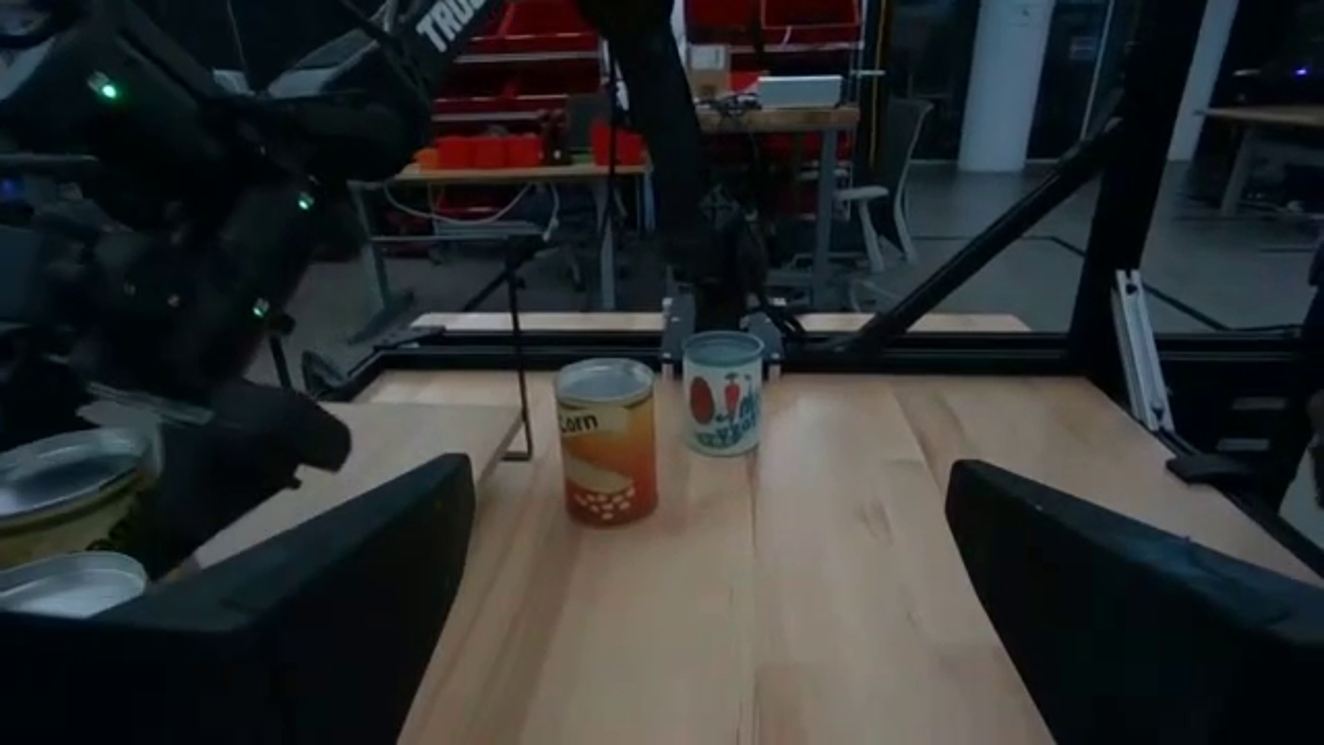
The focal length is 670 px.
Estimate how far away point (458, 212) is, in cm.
353.3
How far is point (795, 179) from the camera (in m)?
2.902
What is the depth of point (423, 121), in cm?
35.7
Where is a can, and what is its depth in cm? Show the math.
Location: (605, 385)
Edge pixels: (603, 358), (609, 524)
Size in pixels = √((609 - 603)² + (524 - 358)²) = 166 px
Actual size ≈ 11.4 cm
Distance = focal length · actual size / size in pixels = 670 · 11.4 / 166 = 46.0 cm
